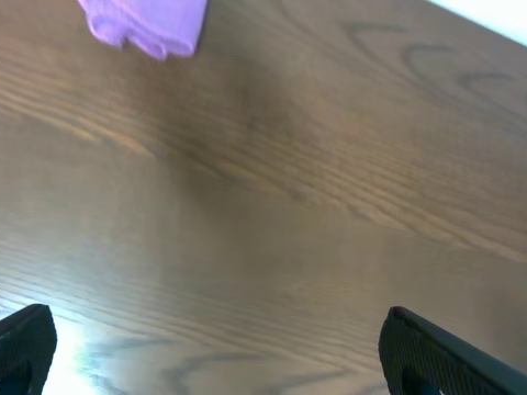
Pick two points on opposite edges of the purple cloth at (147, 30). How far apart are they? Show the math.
True size ≈ 11.0 cm
Endpoints: (90, 30), (200, 30)
Apparent size = 200 − 90 = 110 px
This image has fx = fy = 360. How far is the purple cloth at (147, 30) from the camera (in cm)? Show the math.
Distance from the camera = focal length × true size ÷ apparent size = 360 × 11.0 ÷ 110 = 36.0 cm
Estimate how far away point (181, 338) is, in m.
0.37
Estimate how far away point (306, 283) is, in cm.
41.2
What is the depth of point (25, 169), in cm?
34.9
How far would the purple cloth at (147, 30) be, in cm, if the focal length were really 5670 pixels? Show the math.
Distance from the camera = focal length × true size ÷ apparent size = 5670 × 11.0 ÷ 110 = 567.0 cm
